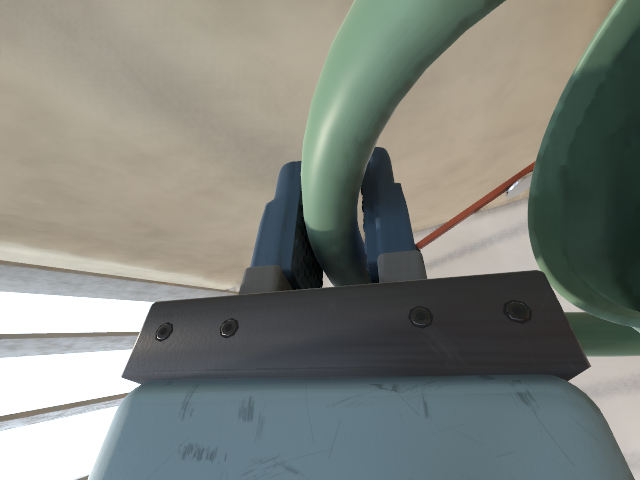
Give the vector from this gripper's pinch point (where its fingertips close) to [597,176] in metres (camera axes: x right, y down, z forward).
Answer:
(0.124, -0.009, 0.013)

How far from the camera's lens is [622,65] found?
10.6cm

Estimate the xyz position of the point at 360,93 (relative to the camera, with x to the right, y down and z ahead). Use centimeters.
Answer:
(0.8, -2.8, 5.7)

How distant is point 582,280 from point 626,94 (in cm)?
7.7

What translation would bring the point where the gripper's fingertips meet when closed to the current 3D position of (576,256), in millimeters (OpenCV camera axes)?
(106, 29, 3)

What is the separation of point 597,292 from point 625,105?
8.1 cm

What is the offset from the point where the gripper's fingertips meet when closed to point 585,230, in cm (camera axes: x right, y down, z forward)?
(12.1, 1.7, 1.5)

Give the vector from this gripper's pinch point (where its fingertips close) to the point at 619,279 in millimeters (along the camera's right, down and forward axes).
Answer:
(147, 42, 25)

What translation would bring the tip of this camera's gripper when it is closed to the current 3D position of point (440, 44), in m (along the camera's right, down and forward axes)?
(0.012, -0.012, -0.078)

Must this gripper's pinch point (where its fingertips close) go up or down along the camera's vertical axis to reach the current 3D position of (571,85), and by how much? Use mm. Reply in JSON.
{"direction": "up", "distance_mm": 35}

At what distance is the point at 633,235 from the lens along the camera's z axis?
0.160 meters

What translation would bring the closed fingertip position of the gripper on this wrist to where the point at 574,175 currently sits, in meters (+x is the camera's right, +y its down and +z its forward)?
(0.104, -0.007, 0.003)

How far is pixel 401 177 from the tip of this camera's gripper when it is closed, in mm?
917

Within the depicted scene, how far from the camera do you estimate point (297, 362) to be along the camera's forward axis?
0.061 m

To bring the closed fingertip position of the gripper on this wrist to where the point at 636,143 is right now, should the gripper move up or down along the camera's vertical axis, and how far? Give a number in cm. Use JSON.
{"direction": "up", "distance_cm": 2.5}

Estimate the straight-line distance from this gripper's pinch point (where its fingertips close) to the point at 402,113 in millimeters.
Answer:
671

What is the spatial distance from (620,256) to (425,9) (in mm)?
189

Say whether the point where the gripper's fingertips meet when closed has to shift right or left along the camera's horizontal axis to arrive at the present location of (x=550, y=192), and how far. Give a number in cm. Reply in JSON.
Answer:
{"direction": "right", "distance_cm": 9.2}

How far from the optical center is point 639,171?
152 mm

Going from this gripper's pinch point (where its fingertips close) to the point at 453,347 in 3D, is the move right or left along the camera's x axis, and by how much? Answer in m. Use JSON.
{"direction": "right", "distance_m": 0.016}
